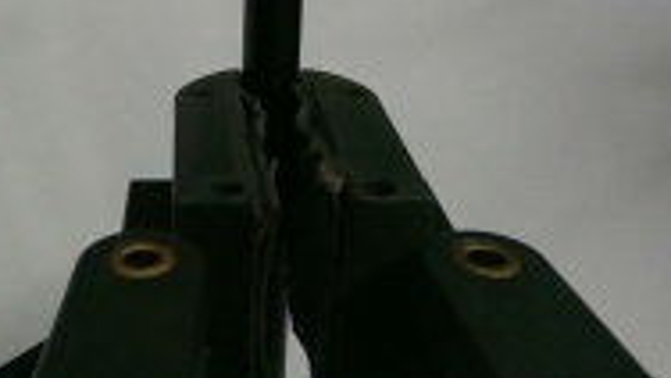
the depth at point (x=576, y=144)? Round it. Tell me briefly. -> Approximately 27 centimeters.
Does the camera see point (x=80, y=126) from a shorter distance than point (x=347, y=276)? -> Nope
What distance is point (x=158, y=80) from the camera at? Round it. Tell me briefly. -> Roughly 22 centimeters from the viewpoint.
How far from point (x=347, y=276) is point (x=372, y=369)? Round it. Tell me briefly. -> Roughly 1 centimeter in a straight line.
Relative to the camera, is point (x=372, y=369) farther off than point (x=622, y=69)? -> Nope
